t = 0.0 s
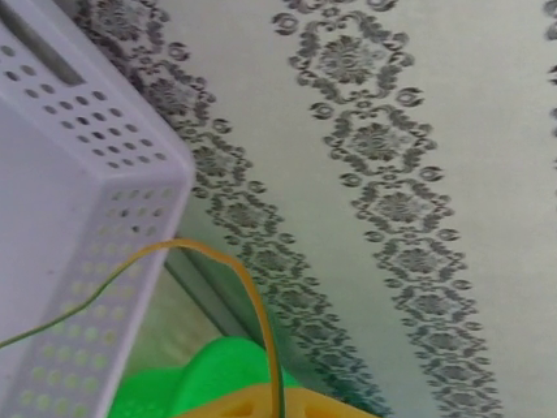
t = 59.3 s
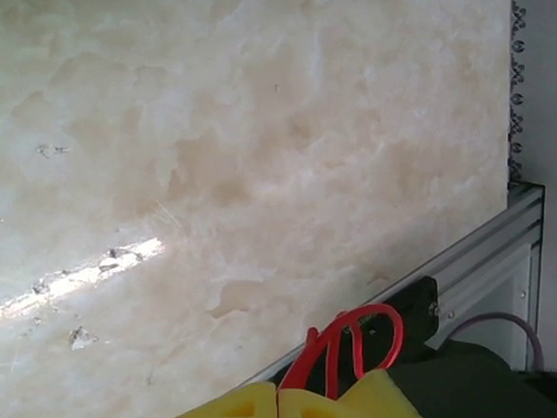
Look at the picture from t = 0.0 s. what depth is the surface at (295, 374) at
63.8 centimeters.

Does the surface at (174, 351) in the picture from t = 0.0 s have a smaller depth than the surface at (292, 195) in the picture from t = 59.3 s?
No.

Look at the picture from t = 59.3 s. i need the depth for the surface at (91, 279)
30.2 centimeters.

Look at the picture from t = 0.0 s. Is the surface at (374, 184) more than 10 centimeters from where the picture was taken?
Yes.

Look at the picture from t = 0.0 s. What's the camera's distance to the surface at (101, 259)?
34.3 centimeters.

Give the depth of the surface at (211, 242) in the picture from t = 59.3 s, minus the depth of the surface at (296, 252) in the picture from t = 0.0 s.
-9.6 centimeters.

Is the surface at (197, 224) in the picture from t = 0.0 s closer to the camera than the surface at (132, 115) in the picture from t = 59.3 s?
No.

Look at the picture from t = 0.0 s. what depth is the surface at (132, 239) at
34.0 centimeters.

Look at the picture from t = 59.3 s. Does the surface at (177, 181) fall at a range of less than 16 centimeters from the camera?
No.

